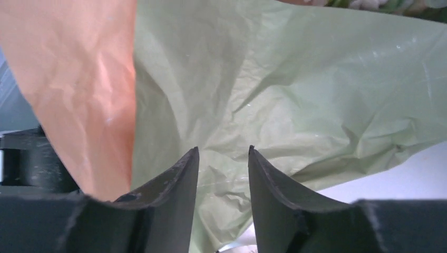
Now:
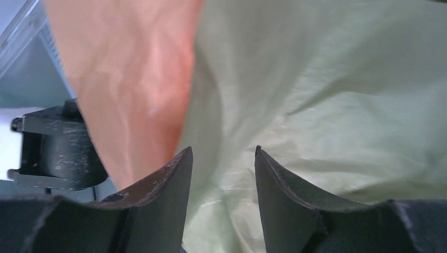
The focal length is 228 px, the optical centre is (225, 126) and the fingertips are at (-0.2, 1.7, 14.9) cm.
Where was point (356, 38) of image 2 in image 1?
[272, 42]
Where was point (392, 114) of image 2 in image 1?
[309, 100]
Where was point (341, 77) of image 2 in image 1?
[268, 74]
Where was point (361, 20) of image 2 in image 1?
[273, 27]
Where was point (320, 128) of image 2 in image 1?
[260, 121]
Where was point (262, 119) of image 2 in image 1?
[212, 120]
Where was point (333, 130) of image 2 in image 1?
[270, 121]
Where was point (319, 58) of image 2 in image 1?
[247, 61]
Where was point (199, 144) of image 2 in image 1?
[157, 145]
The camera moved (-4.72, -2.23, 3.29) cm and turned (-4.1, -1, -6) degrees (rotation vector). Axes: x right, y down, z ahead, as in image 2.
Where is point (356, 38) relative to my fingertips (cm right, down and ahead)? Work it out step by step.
Same point in image 1: (272, 42)
Lens distortion: small
With the camera's turn undone = (272, 42) rotated by (4.1, 1, 6) degrees = (287, 28)
Shift in x = 287 − 356 = -69 px
Pixels from centre = 287 − 225 = 62 px
Depth = (focal length × move right − pixels from centre × move ahead) / shift = (228 × (-4.72) − 62 × 3.29) / (-69) = (-1076.16 − 203.98) / (-69) = -1280.14 / (-69) = 18.6 cm
Right of the camera ≈ 10.8 cm
Down from the camera ≈ -7.3 cm
From the fingertips = (right, down, depth) − fingertips = (10.8, -7.3, 18.6) − (-0.2, 1.7, 14.9) = (11.0, -9.0, 3.7) cm
Would closing now pinch that exact spot? no
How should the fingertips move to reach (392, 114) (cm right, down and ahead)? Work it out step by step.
Same point in image 1: (309, 100)
Lens distortion: small
With the camera's turn undone = (309, 100) rotated by (4.1, 1, 6) degrees = (318, 92)
Shift in x = 318 − 392 = -74 px
Pixels from centre = 318 − 225 = 93 px
Depth = (focal length × move right − pixels from centre × move ahead) / shift = (228 × (-4.72) − 93 × 3.29) / (-74) = (-1076.16 − 305.97) / (-74) = -1382.13 / (-74) = 18.7 cm
Right of the camera ≈ 13.9 cm
Down from the camera ≈ -1.0 cm
From the fingertips = (right, down, depth) − fingertips = (13.9, -1.0, 18.7) − (-0.2, 1.7, 14.9) = (14.1, -2.7, 3.8) cm
Would closing now pinch that exact spot? no
